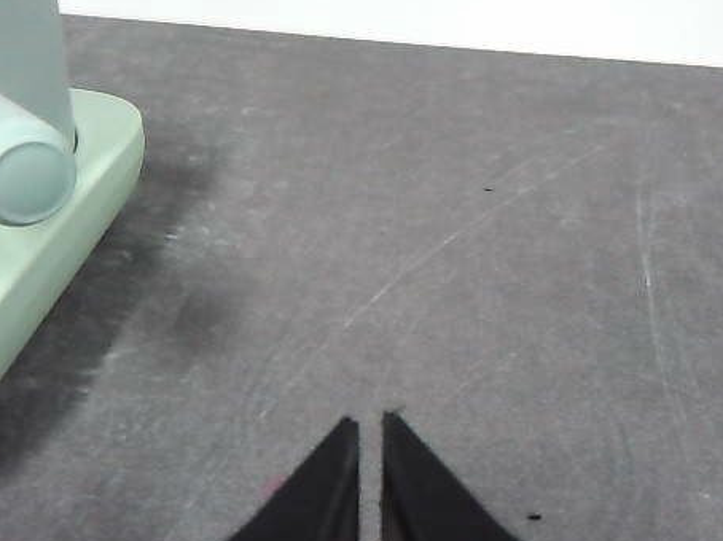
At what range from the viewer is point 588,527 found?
0.248 metres

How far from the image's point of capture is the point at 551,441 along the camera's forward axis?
0.279 meters

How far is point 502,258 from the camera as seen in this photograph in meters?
0.384

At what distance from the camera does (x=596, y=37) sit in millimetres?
662

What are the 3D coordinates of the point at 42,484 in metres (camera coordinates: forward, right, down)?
(0.246, -0.108, 0.073)

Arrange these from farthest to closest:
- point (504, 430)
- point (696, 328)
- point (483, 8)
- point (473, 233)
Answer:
point (483, 8), point (473, 233), point (696, 328), point (504, 430)

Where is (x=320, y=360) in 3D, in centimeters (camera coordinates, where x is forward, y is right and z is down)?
(30.8, -1.7, 3.9)

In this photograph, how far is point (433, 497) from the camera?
3.60 inches

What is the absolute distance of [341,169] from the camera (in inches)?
18.00

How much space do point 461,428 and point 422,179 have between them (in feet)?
0.692

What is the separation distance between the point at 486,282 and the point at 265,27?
0.424m

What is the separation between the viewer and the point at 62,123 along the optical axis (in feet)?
1.035

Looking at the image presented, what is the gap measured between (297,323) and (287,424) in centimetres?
6.1

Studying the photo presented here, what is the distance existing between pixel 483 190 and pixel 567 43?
0.971ft

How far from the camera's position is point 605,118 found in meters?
0.560

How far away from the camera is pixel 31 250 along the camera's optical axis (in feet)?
0.864

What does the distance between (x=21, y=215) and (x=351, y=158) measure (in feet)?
0.946

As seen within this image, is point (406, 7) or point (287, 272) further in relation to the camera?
point (406, 7)

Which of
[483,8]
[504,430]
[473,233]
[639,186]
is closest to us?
[504,430]

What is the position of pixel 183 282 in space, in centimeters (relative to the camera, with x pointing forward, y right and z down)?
(34.7, -8.5, 0.6)

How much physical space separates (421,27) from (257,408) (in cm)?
48.8

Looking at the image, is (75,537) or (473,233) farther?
(473,233)

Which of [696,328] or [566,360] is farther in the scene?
[696,328]
